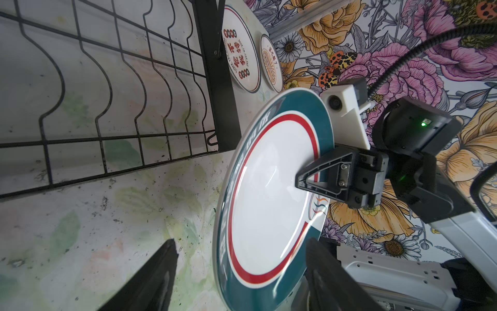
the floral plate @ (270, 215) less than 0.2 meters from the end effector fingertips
Yes.
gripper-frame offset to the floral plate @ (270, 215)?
0.030 meters to the right; 0.049 meters down; 0.070 meters forward.
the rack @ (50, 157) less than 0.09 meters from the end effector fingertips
No.
